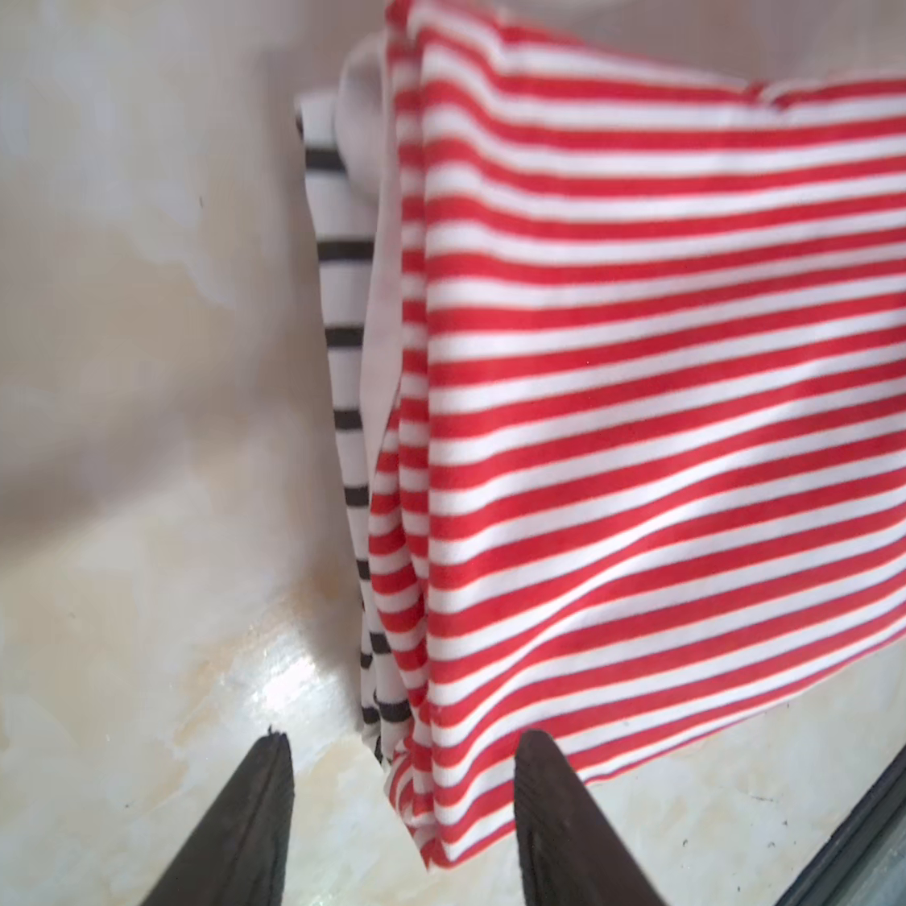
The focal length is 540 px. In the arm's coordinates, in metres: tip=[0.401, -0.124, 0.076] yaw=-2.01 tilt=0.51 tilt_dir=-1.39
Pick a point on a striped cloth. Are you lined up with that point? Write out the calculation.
Striped cloth: at (709, 333)
Where the gripper would land: (289, 615)
Offset right in the picture ~ 0.095 m
Offset up in the picture ~ 0.073 m
Picture right, in the arm's axes = (cos(yaw), sin(yaw)) = (cos(-2.01), sin(-2.01)) = (-0.425, -0.905)
Picture up, in the arm's axes = (-sin(yaw), cos(yaw)) = (0.905, -0.425)
Move = offset right * picture right + offset up * picture up = 0.095 * (-0.425, -0.905) + 0.073 * (0.905, -0.425) = (0.026, -0.117) m
Target = tip + move = (0.401, -0.124) + (0.026, -0.117) = (0.427, -0.241) m
Distance to move = sqrt(0.026**2 + (-0.117)**2) = 0.120 m
Lined up (within 0.02 m)? 0.120 >= 0.02, so no
